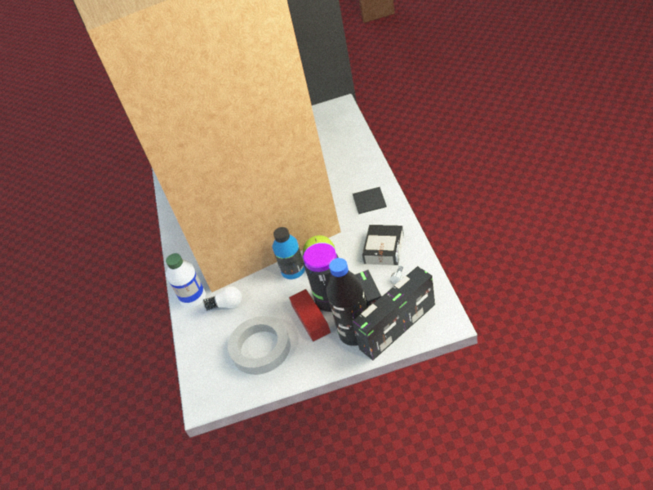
true distance the box at column 394, row 313 to the bottle at column 345, row 299 (metres)	0.10
range to the surface at column 394, row 258 (metres)	1.35
distance the block at column 309, row 315 to the surface at column 424, row 282 (metres)	0.22
